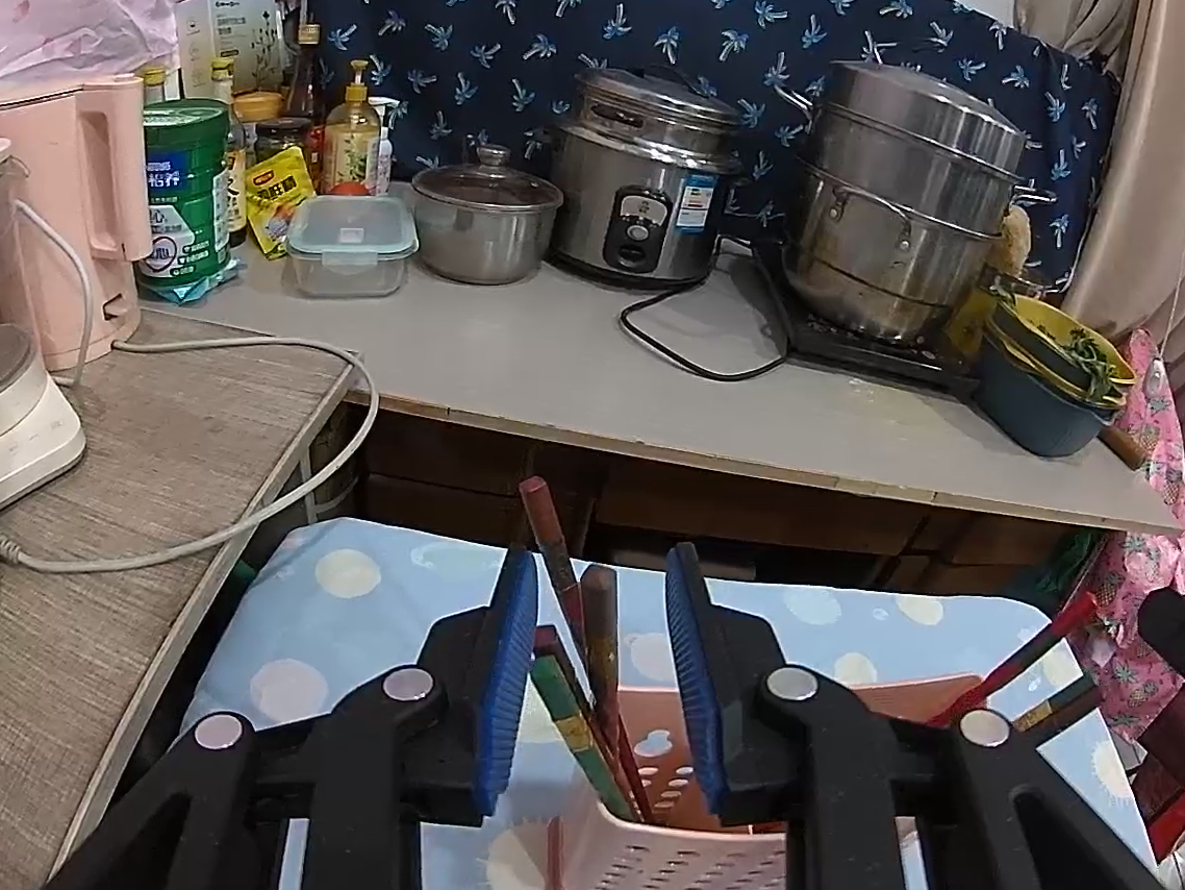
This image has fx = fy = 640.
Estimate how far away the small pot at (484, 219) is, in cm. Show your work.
Actual size ≈ 17.0 cm
Edges: (414, 214), (555, 214)
Size in the image = 555 − 414 = 141 px
Distance from the camera = focal length × actual size ÷ size in the image = 640 × 17.0 ÷ 141 = 77.2 cm
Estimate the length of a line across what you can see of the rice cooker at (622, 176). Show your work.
Actual size ≈ 22.5 cm
Edges: (554, 165), (727, 194)
Size in the image = √((727 − 554)² + (194 − 165)²) = 175 px
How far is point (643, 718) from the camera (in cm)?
23.0
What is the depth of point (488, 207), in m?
0.703
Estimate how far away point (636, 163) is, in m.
0.726
